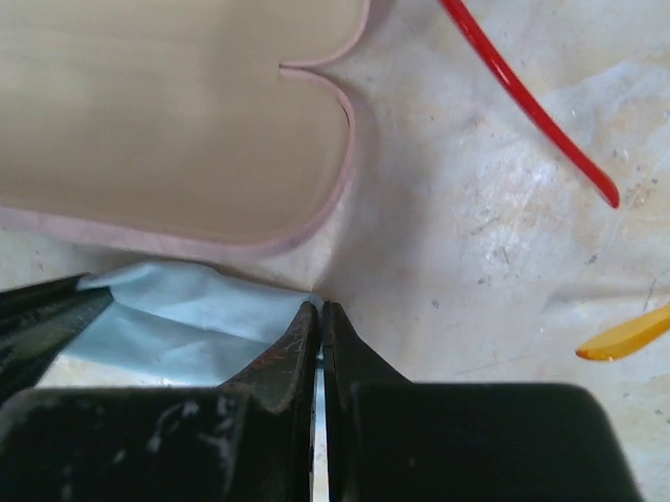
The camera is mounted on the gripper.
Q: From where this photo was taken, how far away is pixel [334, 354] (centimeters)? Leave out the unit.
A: 9.4
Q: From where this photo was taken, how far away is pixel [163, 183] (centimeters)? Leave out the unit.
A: 13.8
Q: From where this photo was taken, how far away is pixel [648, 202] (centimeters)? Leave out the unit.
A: 11.8
